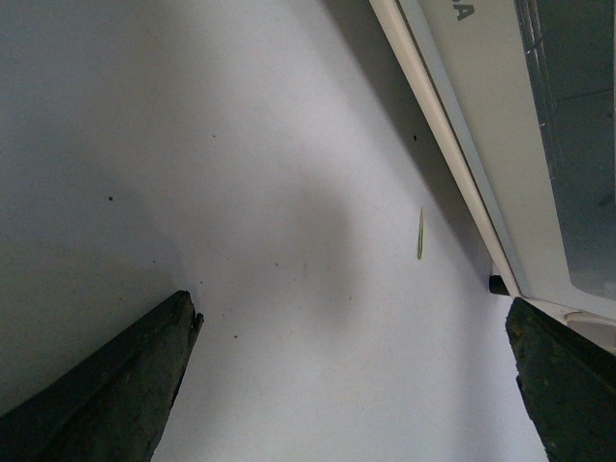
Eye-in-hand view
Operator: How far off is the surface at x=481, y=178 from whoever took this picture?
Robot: about 0.19 metres
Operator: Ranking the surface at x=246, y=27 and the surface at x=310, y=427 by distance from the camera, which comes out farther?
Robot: the surface at x=310, y=427
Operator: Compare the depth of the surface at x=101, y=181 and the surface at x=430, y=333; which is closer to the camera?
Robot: the surface at x=101, y=181
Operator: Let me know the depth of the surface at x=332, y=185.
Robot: about 0.16 metres
